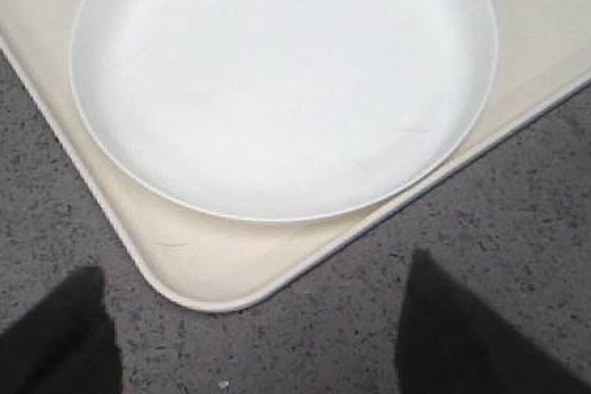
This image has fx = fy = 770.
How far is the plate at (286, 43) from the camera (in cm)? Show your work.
Real span ≈ 18.3 cm
Opposite edges: (71, 54), (496, 54)
Apparent span = 496 − 71 = 425 px
Distance from the camera = focal length × real span / apparent span = 770 × 18.3 / 425 = 33.2 cm
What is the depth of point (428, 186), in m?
0.308
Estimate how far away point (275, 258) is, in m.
0.299
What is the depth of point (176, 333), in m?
0.288
